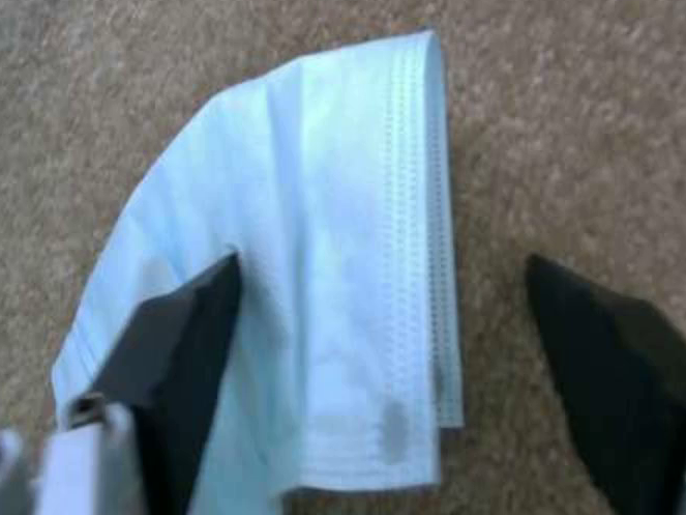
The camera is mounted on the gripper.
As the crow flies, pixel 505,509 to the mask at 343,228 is 6.5 cm.
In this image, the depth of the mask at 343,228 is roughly 12.1 cm.
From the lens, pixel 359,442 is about 11.2 cm away.
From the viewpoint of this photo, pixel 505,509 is 12.2 cm away.
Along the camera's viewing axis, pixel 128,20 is 18.2 cm out.
